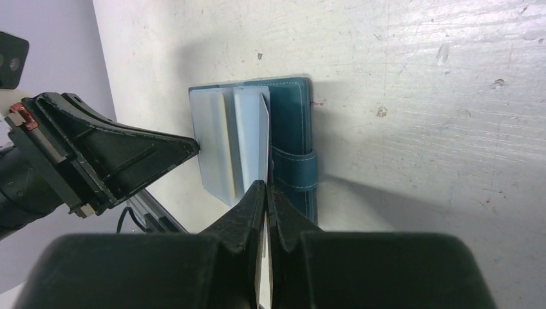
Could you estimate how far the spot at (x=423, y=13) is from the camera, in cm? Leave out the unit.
10.5
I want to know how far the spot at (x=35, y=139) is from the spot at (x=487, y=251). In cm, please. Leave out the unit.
27.3
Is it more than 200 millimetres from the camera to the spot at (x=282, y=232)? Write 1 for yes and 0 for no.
0
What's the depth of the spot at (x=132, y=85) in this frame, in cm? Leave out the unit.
45.1
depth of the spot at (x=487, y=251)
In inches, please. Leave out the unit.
4.2
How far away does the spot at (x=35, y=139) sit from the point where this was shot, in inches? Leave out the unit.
7.8
